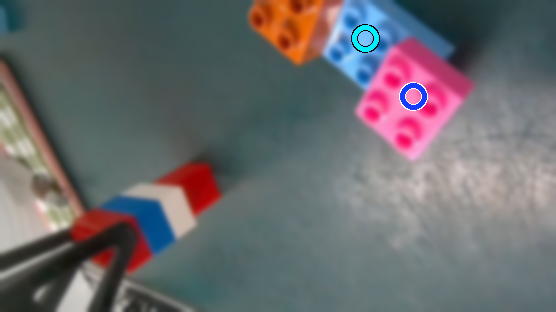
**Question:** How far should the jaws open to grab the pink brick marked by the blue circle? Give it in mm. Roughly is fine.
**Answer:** 31 millimeters

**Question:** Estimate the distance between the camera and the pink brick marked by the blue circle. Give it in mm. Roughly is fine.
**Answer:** 135 millimeters

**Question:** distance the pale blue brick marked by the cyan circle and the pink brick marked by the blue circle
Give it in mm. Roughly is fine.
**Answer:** 39 millimeters

